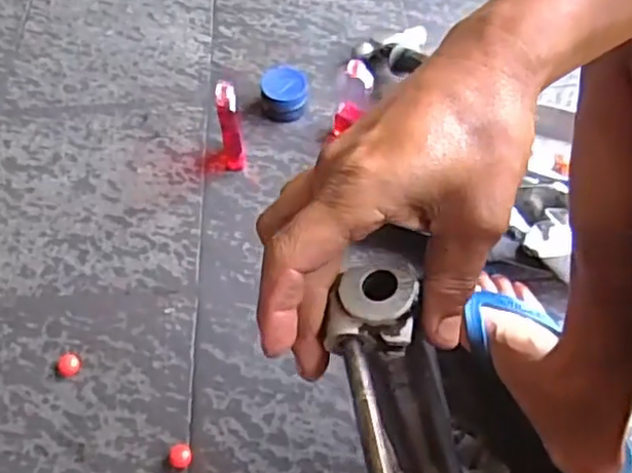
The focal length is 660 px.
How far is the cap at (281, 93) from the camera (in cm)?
89.5
